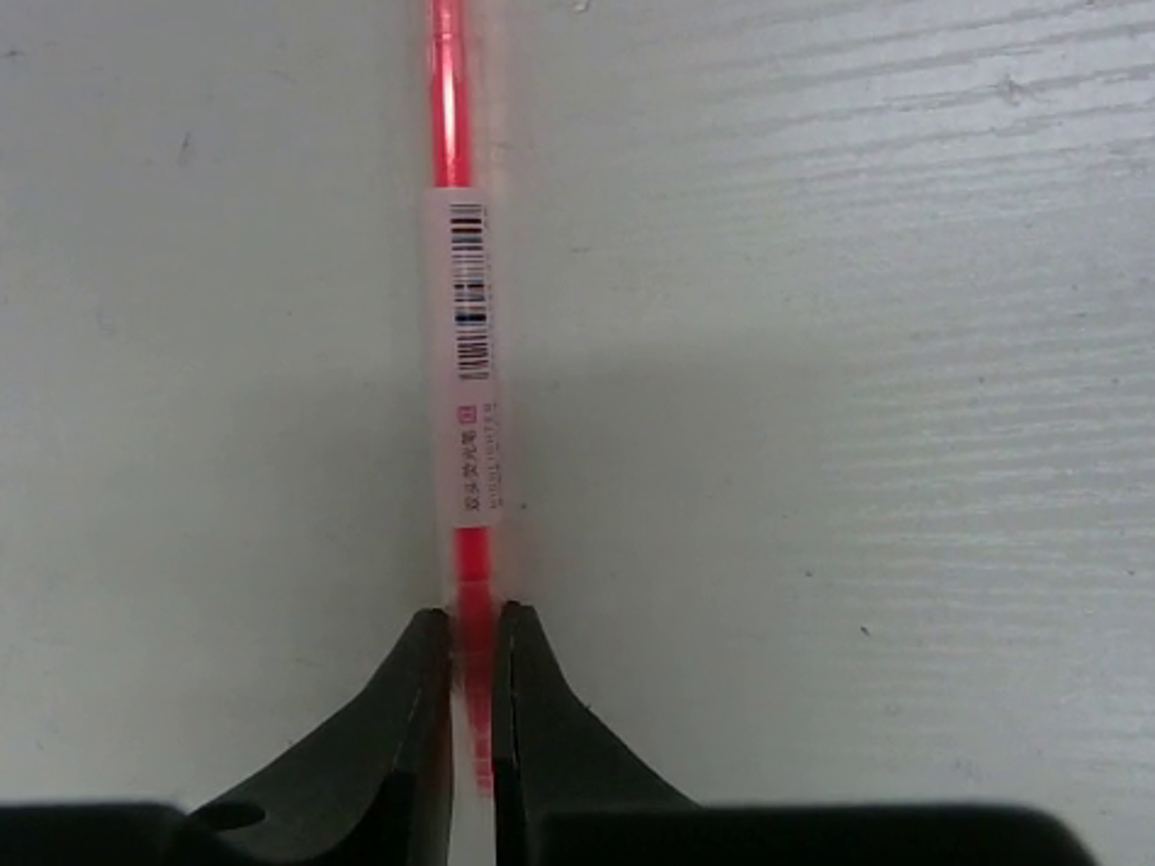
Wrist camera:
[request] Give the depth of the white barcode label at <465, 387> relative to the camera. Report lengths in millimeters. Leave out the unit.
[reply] 144
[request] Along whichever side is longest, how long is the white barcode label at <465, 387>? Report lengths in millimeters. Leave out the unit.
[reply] 50
